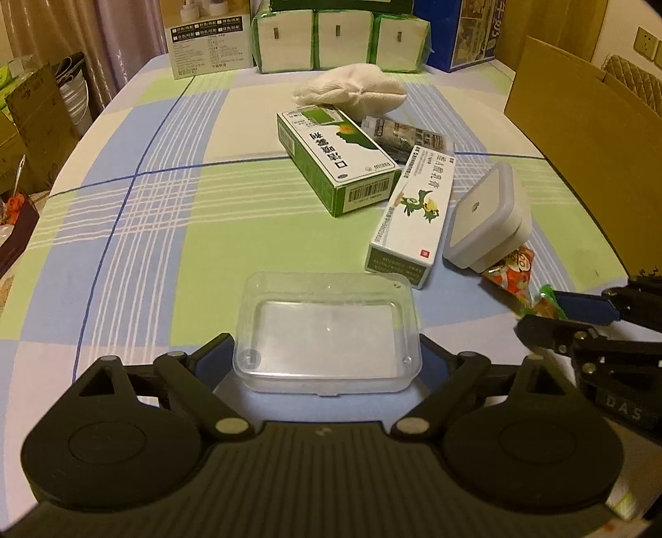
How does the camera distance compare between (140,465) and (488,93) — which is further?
(488,93)

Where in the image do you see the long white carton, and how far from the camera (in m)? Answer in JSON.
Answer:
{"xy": [407, 219], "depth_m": 0.185}

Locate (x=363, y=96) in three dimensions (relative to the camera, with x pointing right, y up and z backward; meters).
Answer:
(0.036, 0.152, -0.251)

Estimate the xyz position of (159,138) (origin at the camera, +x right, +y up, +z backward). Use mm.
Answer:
(-181, 137, -285)

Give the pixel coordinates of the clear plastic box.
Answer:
(327, 337)

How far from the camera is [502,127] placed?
1.057 feet

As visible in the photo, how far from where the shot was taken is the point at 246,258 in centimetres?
19.8

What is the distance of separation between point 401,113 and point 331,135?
13.7cm

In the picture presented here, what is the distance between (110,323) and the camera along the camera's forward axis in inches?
6.48

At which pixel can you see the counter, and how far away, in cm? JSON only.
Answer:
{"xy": [166, 232], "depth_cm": 21.0}

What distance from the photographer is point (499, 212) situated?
150mm

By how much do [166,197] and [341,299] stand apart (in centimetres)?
17.5

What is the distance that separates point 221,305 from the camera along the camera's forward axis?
17.7 cm

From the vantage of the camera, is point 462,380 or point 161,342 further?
point 161,342

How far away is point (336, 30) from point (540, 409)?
0.453 meters

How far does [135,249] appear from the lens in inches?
7.88

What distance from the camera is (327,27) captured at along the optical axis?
13.01 inches

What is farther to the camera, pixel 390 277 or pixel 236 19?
pixel 236 19

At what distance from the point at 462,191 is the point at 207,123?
27.1 centimetres

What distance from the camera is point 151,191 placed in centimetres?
23.7
